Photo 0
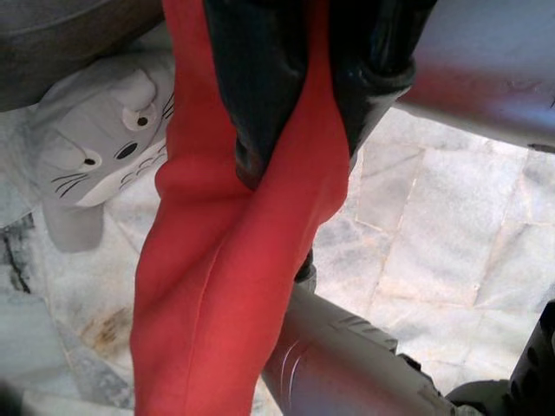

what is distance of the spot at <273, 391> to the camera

The camera is 0.28 m from the spot at <273, 391>.

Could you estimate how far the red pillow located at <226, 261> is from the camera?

It's about 0.07 m away.

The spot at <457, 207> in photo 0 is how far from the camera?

0.79 m from the camera.

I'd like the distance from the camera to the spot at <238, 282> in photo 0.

It's about 0.07 m away.

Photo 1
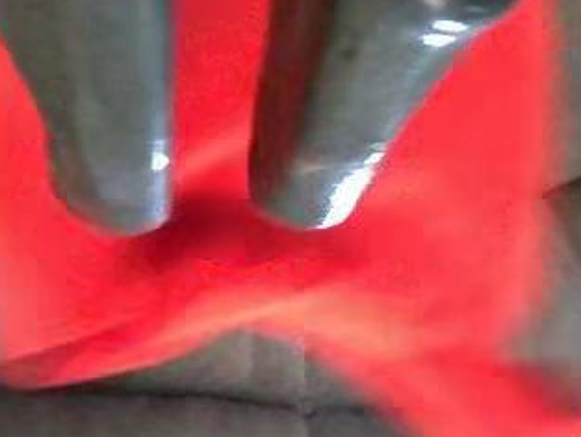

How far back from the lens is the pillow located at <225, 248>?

Estimated at 0.11 m.

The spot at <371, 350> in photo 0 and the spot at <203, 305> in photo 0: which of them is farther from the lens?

Probably the spot at <371, 350> in photo 0.

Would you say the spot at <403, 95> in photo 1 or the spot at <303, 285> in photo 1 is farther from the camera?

Looks like the spot at <303, 285> in photo 1.

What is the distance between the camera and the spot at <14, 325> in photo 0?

The spot at <14, 325> in photo 0 sits about 0.82 m away.

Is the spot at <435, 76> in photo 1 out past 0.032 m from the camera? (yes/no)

yes

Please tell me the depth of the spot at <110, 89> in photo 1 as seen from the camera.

I'd say 0.06 m.

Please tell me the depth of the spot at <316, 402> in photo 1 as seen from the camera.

Around 0.79 m.

